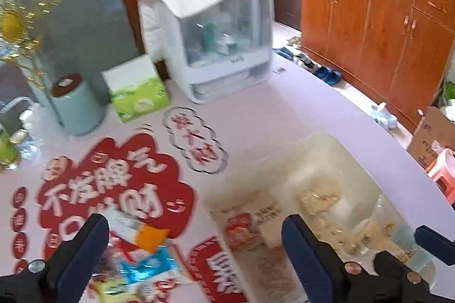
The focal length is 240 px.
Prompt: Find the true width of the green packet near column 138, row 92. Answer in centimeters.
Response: About 13.0 centimeters across.

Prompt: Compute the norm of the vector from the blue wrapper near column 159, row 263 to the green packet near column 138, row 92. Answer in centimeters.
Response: About 39.0 centimeters apart.

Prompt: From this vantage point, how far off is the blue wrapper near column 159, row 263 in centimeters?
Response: Approximately 31.3 centimeters.

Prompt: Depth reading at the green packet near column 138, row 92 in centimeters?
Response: 55.1 centimeters, roughly.

